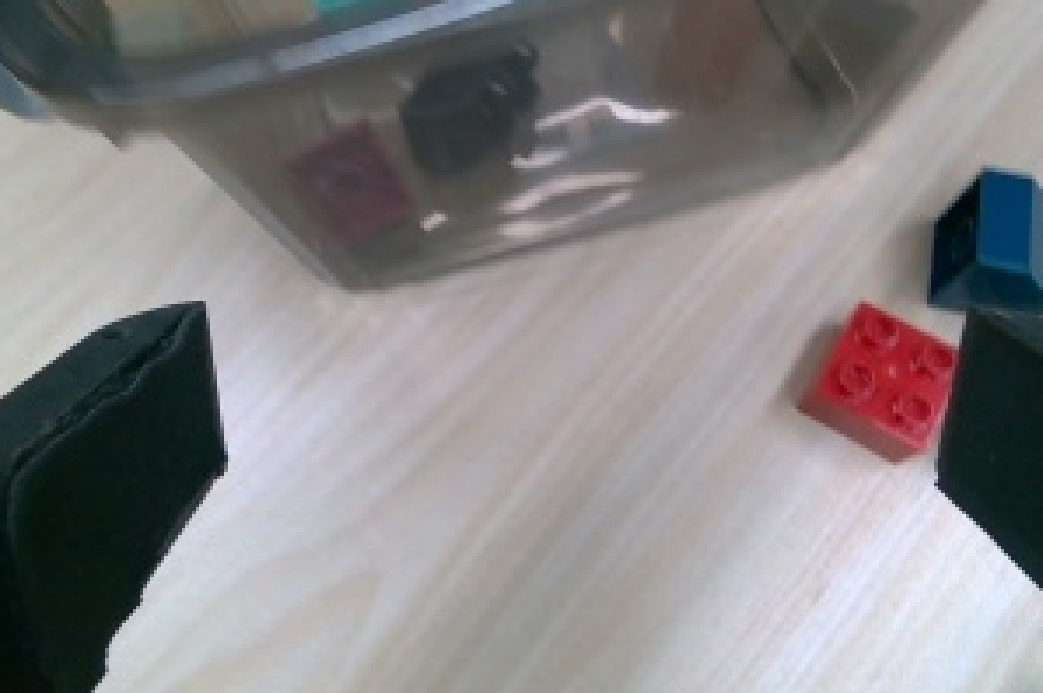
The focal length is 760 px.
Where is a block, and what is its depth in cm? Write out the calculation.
Position in the image: (880, 390)
Opposite edges: (857, 438), (917, 331)
Apparent span = sqrt((917 - 857)**2 + (438 - 331)**2) = 123 px
True span ~ 3.4 cm
Depth = focal length * true span / apparent span = 760 * 3.4 / 123 = 21.0 cm
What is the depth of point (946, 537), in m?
0.206
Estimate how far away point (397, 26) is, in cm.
12.3
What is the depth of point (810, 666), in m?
0.196
